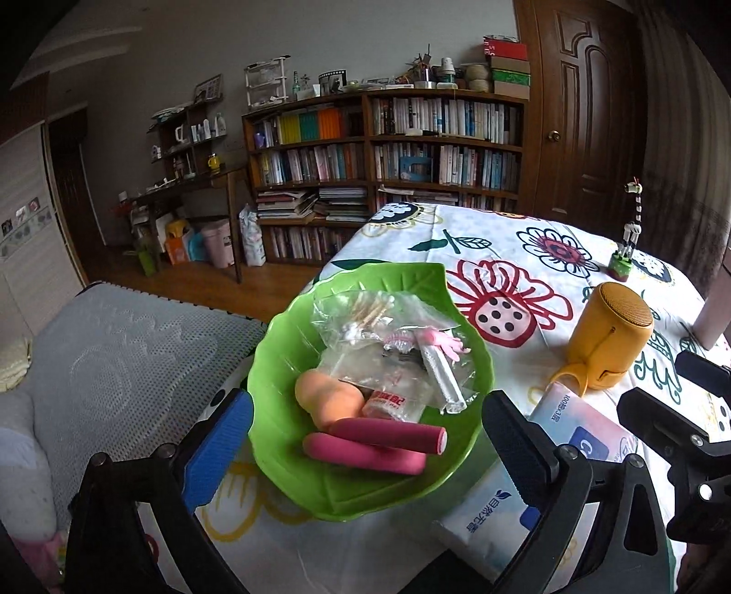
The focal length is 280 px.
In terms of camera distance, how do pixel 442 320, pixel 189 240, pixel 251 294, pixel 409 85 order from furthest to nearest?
pixel 189 240
pixel 251 294
pixel 409 85
pixel 442 320

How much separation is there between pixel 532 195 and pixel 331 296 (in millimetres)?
1562

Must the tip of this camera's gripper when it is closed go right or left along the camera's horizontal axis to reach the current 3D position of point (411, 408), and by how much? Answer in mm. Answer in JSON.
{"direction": "right", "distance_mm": 28}

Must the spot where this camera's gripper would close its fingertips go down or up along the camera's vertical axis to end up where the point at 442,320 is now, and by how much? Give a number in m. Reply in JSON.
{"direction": "up", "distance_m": 0.026}

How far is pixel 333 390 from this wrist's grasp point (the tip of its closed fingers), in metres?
0.056

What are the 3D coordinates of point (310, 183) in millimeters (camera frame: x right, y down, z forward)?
(-330, -737, 1510)

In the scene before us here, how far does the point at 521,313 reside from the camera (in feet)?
0.895

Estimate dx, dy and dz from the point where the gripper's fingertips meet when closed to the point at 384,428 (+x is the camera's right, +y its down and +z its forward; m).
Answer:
(0.009, 0.028, 0.009)

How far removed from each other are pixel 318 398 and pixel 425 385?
7.1cm

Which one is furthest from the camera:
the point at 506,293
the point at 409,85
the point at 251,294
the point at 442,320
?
the point at 251,294

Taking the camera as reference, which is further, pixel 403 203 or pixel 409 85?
pixel 409 85

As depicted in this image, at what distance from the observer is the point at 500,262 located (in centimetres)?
35.4

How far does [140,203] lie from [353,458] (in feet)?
8.932

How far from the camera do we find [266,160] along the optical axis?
1531 mm

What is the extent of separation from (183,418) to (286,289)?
47.34 inches

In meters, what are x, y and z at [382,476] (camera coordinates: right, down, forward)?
(0.010, 0.100, 0.148)

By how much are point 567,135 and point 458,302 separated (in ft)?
5.160

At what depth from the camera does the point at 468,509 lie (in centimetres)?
10.5

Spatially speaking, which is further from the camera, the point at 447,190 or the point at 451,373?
the point at 447,190

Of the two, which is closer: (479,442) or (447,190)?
(479,442)

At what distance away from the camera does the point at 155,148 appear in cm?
158.4

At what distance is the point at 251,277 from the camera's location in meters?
1.808

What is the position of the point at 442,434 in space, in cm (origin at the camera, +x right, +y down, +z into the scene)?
(3.7, 6.1, 12.4)

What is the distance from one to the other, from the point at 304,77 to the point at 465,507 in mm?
1930

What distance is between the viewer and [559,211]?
129.9 centimetres

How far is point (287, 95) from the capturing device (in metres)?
1.271

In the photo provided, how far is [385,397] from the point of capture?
17.1cm
